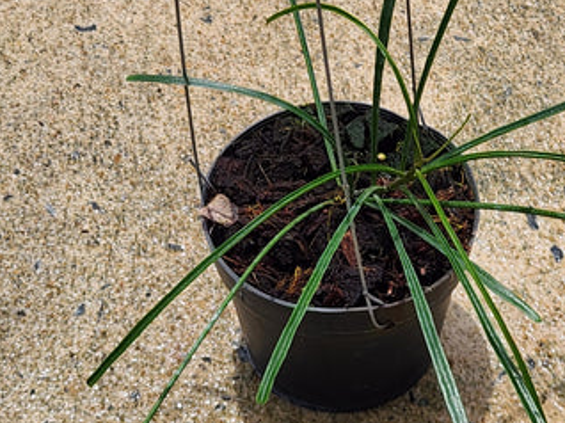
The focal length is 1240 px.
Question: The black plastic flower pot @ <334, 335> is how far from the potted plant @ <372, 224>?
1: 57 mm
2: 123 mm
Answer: 1

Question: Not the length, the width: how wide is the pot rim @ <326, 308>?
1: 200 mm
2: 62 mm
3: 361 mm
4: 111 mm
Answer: 4

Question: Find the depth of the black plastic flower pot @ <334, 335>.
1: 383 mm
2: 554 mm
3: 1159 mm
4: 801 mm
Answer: 2

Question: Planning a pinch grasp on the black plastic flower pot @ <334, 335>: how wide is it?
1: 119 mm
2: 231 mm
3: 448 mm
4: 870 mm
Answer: 1

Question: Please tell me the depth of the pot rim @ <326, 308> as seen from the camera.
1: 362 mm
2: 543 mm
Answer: 2

